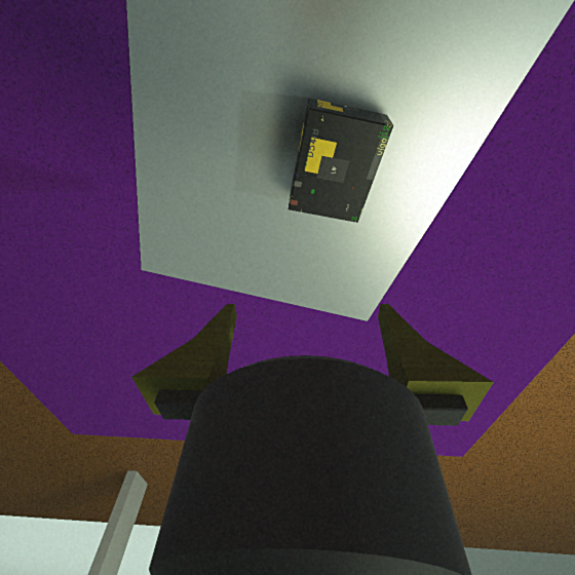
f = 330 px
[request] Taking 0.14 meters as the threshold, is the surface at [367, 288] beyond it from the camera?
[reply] yes
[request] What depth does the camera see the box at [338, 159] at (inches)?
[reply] about 8 inches
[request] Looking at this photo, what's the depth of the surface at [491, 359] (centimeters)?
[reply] about 34 centimeters
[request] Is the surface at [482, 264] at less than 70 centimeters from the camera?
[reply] yes
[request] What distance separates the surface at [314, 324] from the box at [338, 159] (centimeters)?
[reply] about 17 centimeters
